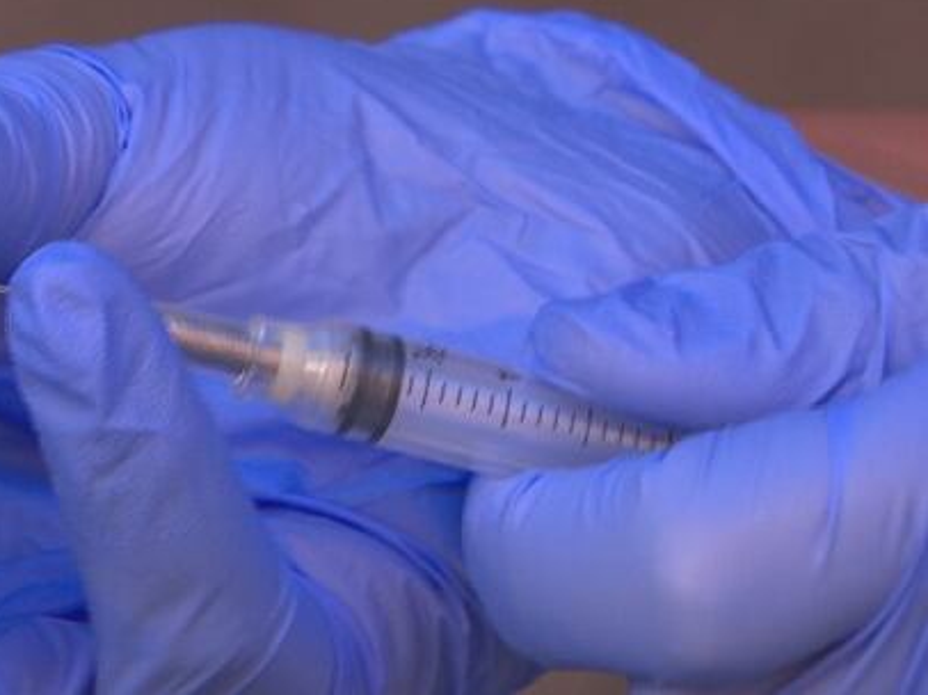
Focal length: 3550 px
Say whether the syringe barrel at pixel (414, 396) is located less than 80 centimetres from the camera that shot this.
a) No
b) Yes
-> b
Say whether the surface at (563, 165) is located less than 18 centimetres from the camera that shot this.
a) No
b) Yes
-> a
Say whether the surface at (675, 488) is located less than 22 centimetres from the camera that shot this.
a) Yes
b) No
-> b
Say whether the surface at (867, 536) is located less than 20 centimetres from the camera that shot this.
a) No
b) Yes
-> a
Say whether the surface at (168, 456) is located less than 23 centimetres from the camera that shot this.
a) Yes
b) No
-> b
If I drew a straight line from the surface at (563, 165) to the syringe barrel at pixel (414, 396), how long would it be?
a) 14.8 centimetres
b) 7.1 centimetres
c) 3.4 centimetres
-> b
